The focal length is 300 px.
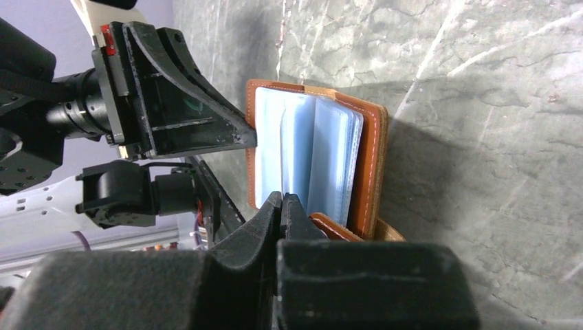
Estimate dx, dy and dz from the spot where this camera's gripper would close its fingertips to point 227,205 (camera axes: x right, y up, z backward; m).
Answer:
(-0.079, -0.032, -0.215)

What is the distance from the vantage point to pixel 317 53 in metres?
0.18

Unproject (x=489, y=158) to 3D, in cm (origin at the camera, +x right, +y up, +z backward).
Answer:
(6.3, 0.2, -9.7)

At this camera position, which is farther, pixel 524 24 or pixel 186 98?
pixel 186 98

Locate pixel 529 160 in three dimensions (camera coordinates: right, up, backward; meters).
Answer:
(0.069, 0.001, -0.088)

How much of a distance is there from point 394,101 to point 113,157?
2.272 ft

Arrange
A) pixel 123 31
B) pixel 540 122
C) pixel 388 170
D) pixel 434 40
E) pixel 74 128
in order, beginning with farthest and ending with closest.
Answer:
pixel 74 128 → pixel 123 31 → pixel 388 170 → pixel 434 40 → pixel 540 122

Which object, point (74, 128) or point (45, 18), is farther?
point (45, 18)

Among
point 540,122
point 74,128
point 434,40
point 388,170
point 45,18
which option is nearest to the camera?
point 540,122

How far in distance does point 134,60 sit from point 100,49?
0.02 m

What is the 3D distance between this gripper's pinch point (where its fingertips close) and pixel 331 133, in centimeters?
4.1

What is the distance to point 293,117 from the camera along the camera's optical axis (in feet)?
0.55

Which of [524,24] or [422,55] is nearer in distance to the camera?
[524,24]

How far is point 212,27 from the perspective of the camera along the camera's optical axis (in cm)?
36.6

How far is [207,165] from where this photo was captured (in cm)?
44.6

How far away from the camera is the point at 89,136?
274 mm

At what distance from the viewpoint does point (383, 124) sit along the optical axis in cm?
11.5

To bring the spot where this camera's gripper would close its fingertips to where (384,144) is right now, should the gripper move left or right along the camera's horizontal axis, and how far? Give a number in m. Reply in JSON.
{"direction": "right", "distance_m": 0.041}

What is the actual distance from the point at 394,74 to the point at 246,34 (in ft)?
0.61

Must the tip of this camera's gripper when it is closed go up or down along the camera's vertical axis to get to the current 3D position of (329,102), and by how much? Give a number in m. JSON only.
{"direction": "up", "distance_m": 0.048}

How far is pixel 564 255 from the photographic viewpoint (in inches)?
3.24

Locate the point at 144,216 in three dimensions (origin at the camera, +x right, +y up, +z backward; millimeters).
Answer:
(-206, -72, -402)

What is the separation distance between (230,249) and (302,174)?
0.09 meters

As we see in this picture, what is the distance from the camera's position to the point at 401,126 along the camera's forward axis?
127 millimetres

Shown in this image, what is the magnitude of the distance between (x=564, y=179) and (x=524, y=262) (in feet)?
0.09

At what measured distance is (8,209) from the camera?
348mm

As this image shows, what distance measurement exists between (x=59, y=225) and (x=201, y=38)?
30.6cm
